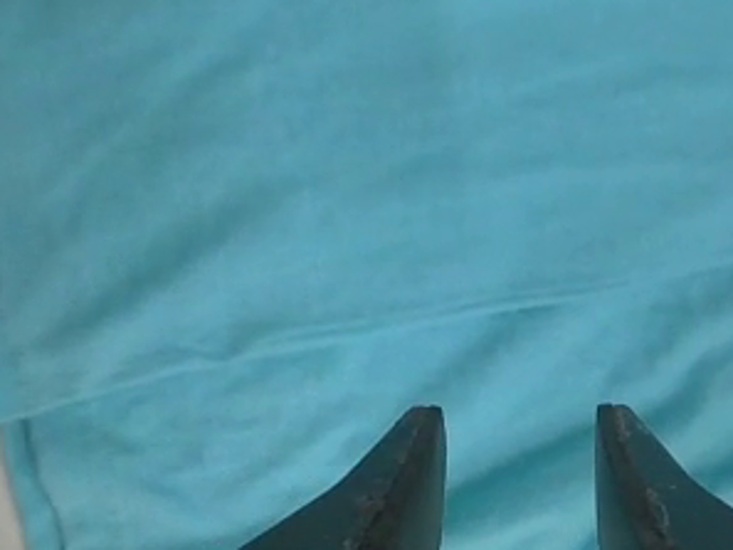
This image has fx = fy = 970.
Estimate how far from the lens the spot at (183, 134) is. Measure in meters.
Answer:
0.246 meters
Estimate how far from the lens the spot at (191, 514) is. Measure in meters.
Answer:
0.283 meters
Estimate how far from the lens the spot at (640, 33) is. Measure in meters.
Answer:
0.245 meters
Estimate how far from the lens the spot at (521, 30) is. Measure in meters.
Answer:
0.243 meters
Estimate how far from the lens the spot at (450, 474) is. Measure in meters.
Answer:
0.288 meters
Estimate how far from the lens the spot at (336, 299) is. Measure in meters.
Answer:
0.263 meters
